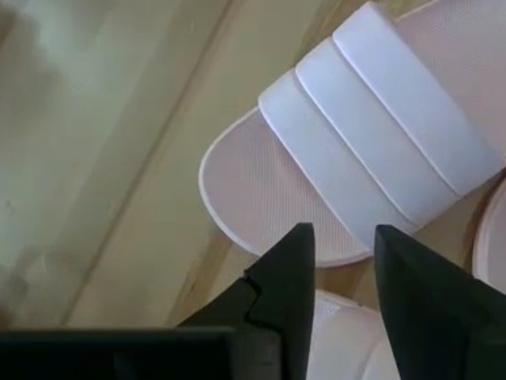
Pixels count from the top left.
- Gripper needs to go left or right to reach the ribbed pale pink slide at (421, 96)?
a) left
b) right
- b
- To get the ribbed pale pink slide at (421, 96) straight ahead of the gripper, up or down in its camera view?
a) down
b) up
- b
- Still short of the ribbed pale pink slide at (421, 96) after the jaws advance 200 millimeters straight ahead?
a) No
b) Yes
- a
